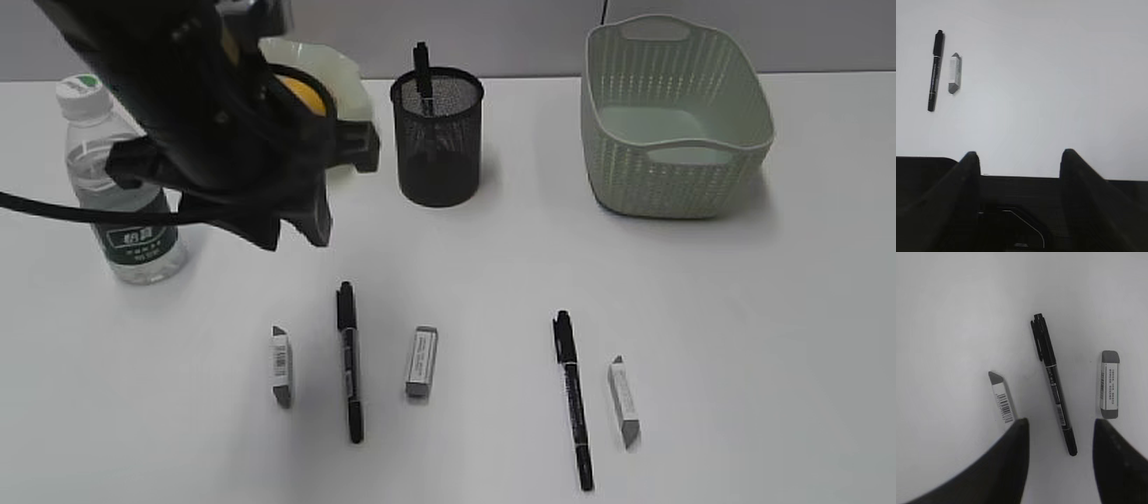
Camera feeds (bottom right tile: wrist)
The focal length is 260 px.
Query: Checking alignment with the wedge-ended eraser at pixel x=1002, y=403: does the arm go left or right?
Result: Left.
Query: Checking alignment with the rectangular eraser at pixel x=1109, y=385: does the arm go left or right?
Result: Right.
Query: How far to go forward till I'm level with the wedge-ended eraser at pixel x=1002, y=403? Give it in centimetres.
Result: 10.3 centimetres.
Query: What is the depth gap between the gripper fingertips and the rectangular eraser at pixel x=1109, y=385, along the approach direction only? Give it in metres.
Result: 0.128 metres.
